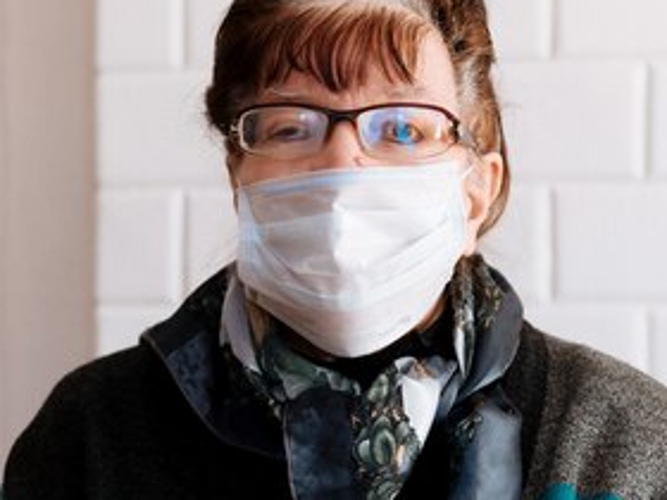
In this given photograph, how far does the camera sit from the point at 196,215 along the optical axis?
1.49 m

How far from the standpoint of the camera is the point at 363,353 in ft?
3.76

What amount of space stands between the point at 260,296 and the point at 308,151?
0.12 m

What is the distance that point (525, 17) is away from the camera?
4.77 feet

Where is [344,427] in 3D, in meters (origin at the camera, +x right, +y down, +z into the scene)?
(0.01, 0.13, 1.14)

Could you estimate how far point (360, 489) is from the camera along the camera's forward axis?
44.2 inches

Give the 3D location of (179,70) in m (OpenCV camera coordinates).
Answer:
(-0.14, -0.17, 1.49)

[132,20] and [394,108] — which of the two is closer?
[394,108]

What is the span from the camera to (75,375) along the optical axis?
125 centimetres

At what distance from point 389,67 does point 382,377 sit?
22cm

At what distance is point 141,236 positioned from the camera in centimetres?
149

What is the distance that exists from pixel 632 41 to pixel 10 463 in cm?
67

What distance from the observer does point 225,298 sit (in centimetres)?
123

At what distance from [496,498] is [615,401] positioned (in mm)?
133

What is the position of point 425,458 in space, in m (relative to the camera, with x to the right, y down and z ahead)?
(0.07, 0.15, 1.17)

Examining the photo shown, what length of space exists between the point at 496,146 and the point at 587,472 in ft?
0.85

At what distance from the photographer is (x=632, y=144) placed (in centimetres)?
144

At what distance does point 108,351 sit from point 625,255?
19.4 inches

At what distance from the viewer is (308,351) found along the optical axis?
3.87ft

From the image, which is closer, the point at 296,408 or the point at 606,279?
the point at 296,408

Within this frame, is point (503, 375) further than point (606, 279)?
No
